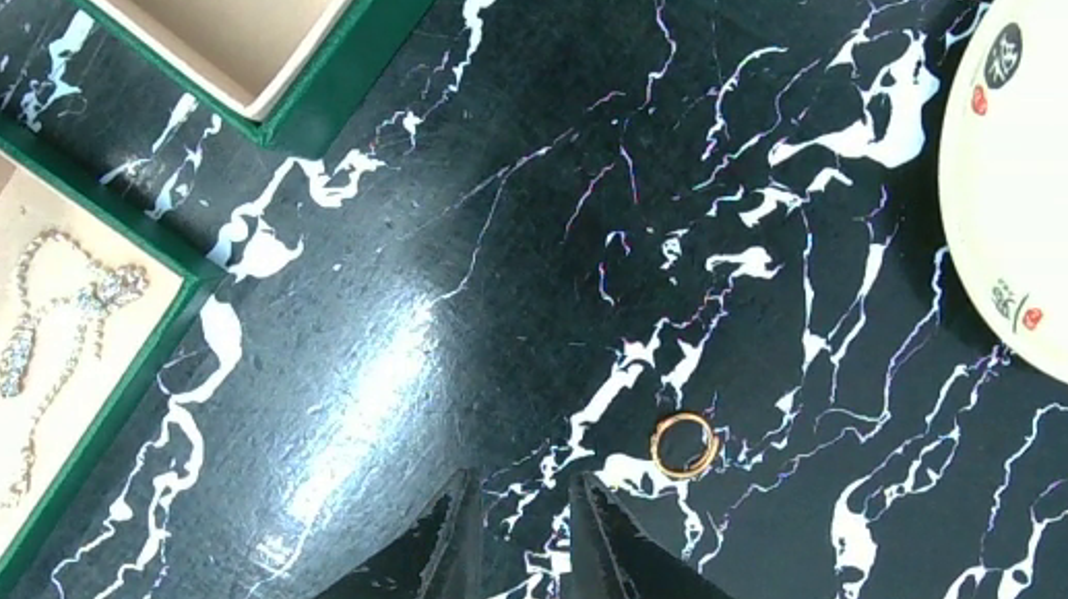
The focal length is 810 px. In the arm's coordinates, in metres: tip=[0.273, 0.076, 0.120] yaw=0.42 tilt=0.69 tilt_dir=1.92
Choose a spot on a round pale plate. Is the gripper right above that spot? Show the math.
Round pale plate: at (1064, 137)
Where the gripper would land: (508, 379)
Gap right in the picture ≈ 0.173 m
Gap up in the picture ≈ 0.075 m
Picture right, in the arm's axes = (cos(yaw), sin(yaw)) = (cos(0.42), sin(0.42)) = (0.913, 0.408)
Picture up, in the arm's axes = (-sin(yaw), cos(yaw)) = (-0.408, 0.913)
Move = gap right × picture right + gap up × picture up = 0.173 × (0.913, 0.408) + 0.075 × (-0.408, 0.913) = (0.127, 0.139) m
Target = tip + move = (0.273, 0.076) + (0.127, 0.139) = (0.400, 0.215) m
Length of the move = √(0.127² + 0.139²) = 0.188 m
Lined up (within 0.02 m)? 0.188 ≥ 0.02, so no
